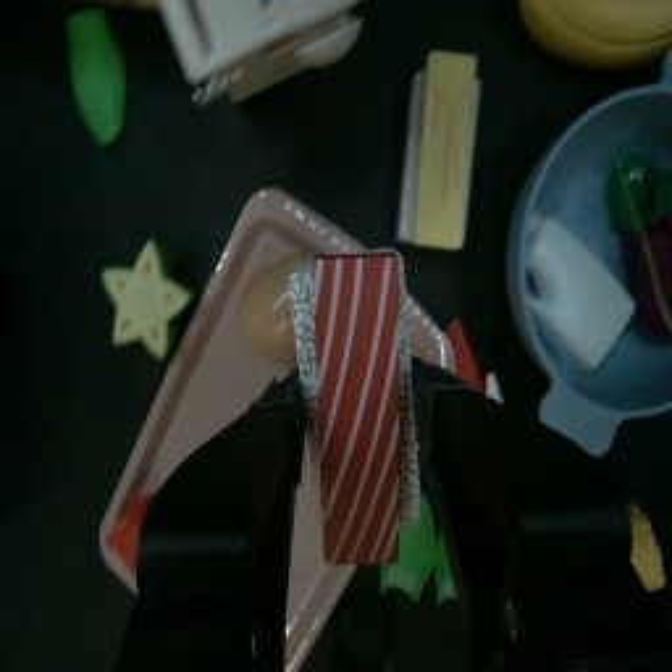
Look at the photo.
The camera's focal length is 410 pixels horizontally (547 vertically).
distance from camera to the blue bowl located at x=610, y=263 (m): 0.24
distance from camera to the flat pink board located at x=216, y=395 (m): 0.27
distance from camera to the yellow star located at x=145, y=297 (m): 0.24
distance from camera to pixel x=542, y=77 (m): 0.24
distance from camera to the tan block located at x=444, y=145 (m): 0.22
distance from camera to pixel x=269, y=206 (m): 0.25
